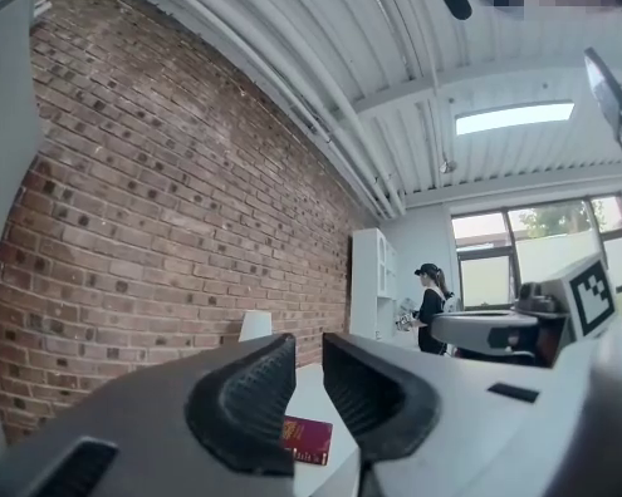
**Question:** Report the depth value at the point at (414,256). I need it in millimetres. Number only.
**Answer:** 2590

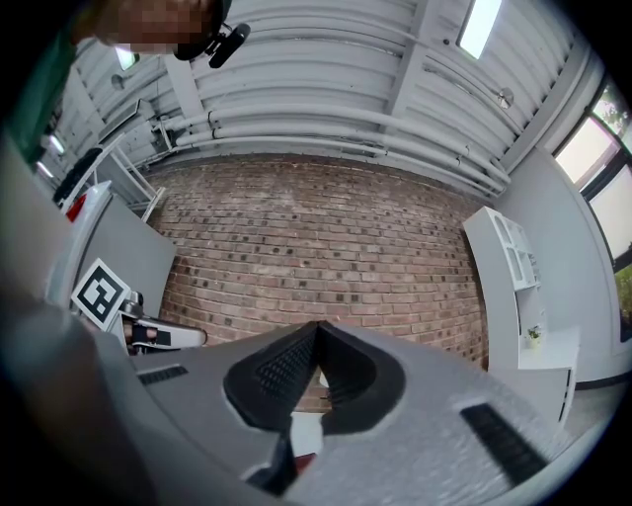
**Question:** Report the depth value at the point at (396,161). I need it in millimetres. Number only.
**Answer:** 1289

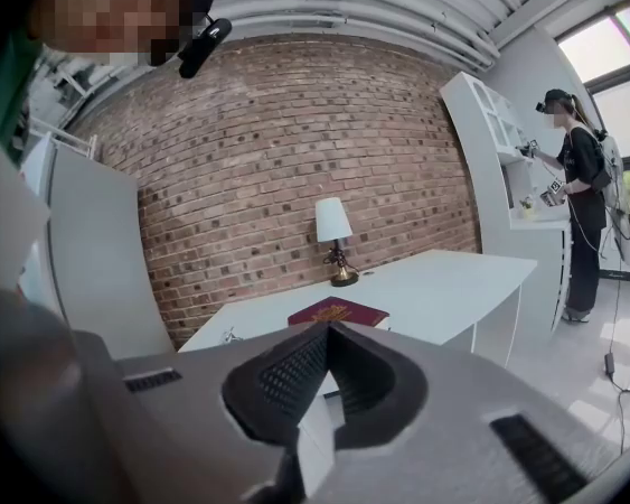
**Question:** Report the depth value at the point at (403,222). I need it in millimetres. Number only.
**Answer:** 877

